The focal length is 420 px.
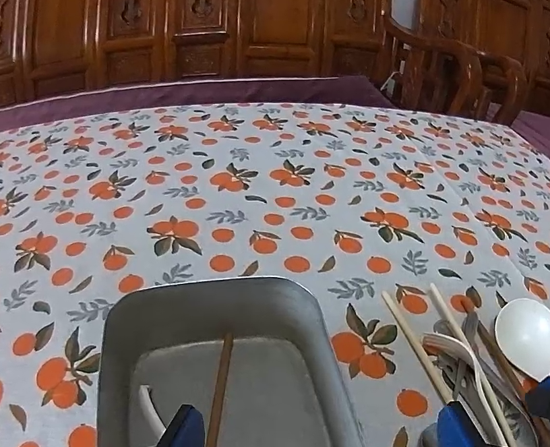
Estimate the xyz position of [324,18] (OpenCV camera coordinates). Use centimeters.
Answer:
(13.7, -66.6, 121.2)

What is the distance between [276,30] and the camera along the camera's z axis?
1.22m

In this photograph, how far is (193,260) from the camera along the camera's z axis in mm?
342

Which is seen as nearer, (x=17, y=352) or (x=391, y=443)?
(x=391, y=443)

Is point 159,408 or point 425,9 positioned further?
point 425,9

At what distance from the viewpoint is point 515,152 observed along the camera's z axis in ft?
2.07

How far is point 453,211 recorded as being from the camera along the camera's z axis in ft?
1.42

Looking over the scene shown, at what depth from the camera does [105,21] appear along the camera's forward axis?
1.13m

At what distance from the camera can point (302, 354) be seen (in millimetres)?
262

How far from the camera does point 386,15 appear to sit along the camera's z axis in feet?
4.00

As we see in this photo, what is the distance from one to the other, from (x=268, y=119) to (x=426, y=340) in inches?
17.35

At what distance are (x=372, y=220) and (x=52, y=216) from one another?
332 mm

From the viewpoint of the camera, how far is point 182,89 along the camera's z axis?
1127 millimetres

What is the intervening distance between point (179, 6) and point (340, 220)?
108.4 cm

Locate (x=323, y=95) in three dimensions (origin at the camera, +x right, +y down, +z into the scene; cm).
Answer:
(12.7, -35.9, 111.1)

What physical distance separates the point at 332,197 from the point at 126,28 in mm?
1076

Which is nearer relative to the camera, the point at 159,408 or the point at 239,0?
the point at 159,408
